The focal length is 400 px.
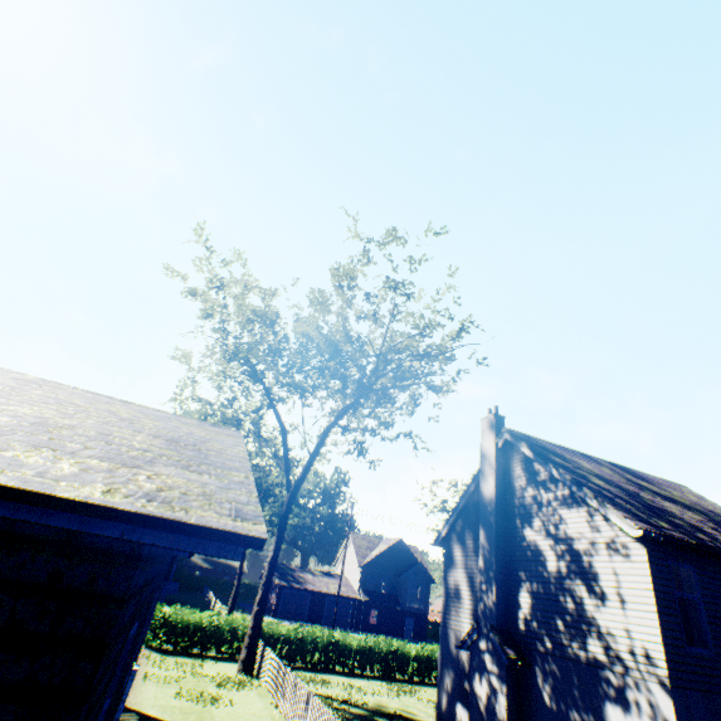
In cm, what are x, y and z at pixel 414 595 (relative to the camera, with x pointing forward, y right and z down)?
(5668, 763, 3312)

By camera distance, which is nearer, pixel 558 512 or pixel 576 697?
pixel 576 697

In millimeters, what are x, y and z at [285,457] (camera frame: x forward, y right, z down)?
(24092, -4492, 5830)

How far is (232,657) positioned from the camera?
22145 mm

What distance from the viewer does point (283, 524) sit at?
74.0 feet

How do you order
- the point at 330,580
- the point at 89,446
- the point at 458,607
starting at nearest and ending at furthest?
the point at 89,446 < the point at 458,607 < the point at 330,580

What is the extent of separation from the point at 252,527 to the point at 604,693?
45.8 feet

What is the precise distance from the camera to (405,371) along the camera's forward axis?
23421 mm

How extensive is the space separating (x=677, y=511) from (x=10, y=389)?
62.1ft

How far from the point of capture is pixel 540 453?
50.0 feet

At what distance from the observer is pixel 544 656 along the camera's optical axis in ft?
42.3

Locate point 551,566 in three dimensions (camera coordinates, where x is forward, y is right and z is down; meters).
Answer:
(13.65, 6.48, 7.01)

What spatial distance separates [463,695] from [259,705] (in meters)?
7.78

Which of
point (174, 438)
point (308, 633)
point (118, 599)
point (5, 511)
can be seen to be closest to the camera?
point (5, 511)

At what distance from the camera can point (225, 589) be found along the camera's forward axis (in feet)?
209

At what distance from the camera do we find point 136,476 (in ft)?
7.89

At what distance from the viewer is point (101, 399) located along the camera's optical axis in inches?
269

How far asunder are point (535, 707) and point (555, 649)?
1915mm

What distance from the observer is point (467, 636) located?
599 inches

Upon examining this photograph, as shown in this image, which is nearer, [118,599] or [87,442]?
[118,599]

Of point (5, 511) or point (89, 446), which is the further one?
point (89, 446)

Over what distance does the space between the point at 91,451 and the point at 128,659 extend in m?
5.62

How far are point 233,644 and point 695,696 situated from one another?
21.2 m
